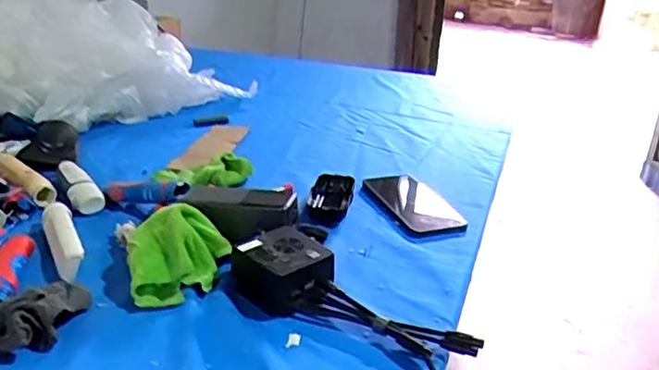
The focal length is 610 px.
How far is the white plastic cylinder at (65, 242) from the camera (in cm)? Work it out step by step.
Edges: (48, 204), (74, 280)
Actual size ≈ 8.7 cm
Size in pixels = √((74 - 48)² + (280 - 204)²) = 80 px
Depth = focal length · actual size / size in pixels = 610 · 8.7 / 80 = 66.3 cm
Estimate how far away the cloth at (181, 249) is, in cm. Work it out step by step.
Edges: (130, 287), (231, 246)
Actual size ≈ 10.9 cm
Size in pixels = √((231 - 130)² + (287 - 246)²) = 109 px
Depth = focal length · actual size / size in pixels = 610 · 10.9 / 109 = 61.0 cm
